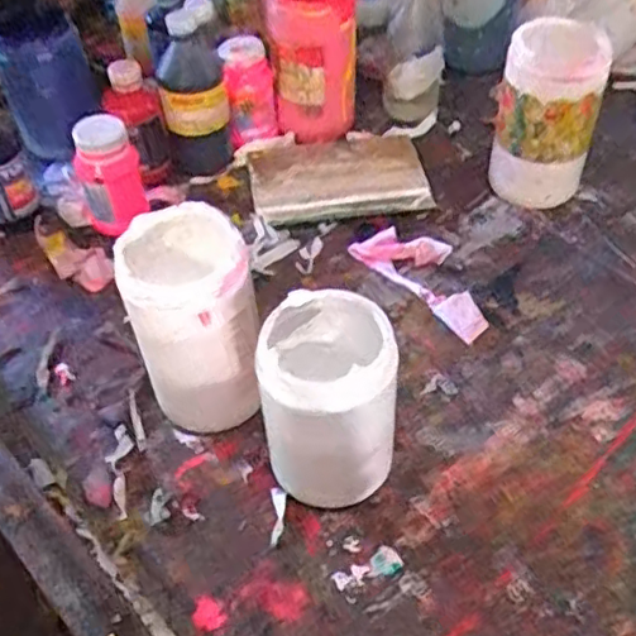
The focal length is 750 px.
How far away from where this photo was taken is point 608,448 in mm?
597

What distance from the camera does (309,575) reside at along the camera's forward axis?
531 mm

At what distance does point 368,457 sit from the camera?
519 mm

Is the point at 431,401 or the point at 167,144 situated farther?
the point at 167,144

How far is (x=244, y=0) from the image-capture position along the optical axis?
88.0 centimetres

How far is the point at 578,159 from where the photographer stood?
76.6 centimetres

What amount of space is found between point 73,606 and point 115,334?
248 millimetres

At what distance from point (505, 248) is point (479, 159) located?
0.515 ft

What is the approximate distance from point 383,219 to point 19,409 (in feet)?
1.309

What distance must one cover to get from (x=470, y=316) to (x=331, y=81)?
331 millimetres

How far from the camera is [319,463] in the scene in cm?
51.2

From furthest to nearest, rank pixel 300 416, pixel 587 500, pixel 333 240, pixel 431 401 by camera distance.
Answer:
pixel 333 240
pixel 431 401
pixel 587 500
pixel 300 416

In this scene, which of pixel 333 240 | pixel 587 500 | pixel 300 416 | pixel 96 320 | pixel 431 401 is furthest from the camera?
pixel 333 240

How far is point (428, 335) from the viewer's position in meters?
0.682

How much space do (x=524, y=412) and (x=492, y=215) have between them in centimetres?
25.9

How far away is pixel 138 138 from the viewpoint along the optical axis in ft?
2.530

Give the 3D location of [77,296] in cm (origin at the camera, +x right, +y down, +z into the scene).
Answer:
(-23.4, -2.1, 73.5)

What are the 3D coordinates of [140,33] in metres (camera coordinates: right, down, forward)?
(-0.223, -0.358, 0.961)

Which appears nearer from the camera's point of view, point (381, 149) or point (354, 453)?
point (354, 453)

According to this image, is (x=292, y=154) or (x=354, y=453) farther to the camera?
(x=292, y=154)

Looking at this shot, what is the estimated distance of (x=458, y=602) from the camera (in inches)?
20.23

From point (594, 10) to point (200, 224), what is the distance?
601mm

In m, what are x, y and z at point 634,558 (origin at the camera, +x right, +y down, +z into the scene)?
(0.225, 0.171, 0.531)
